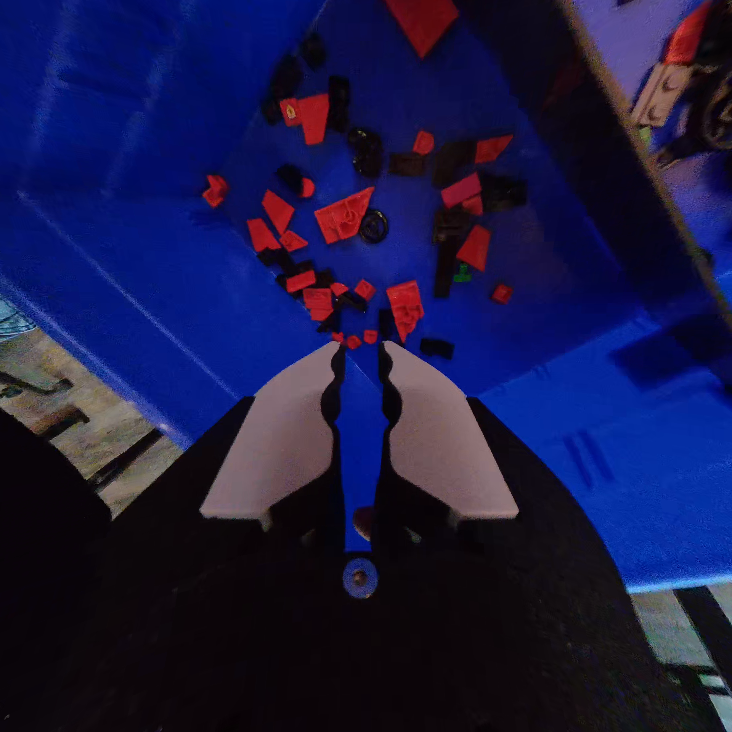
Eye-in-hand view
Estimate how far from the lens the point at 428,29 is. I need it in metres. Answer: 0.111 metres.
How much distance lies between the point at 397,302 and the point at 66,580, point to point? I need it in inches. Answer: 10.8 inches.
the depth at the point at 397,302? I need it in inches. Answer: 6.5 inches.
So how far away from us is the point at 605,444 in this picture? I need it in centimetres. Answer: 11.6 centimetres.
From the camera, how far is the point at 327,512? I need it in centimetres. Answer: 7.6 centimetres.
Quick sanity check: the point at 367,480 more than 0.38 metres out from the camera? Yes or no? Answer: No.
